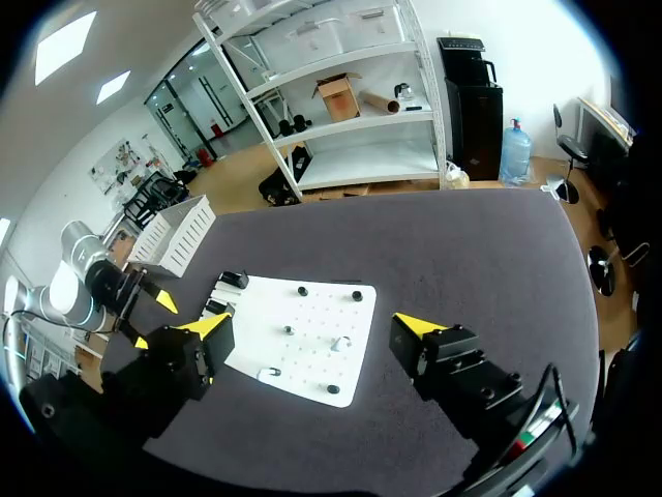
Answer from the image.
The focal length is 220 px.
In this image, is pixel column 220, row 225 over 0.83 m away from the camera? Yes or no?

No

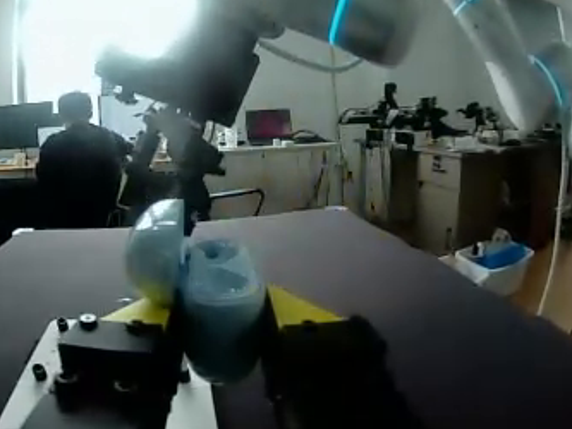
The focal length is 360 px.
In this image, is pixel column 382, row 268 over 0.3 m away from the camera? Yes or no?

Yes

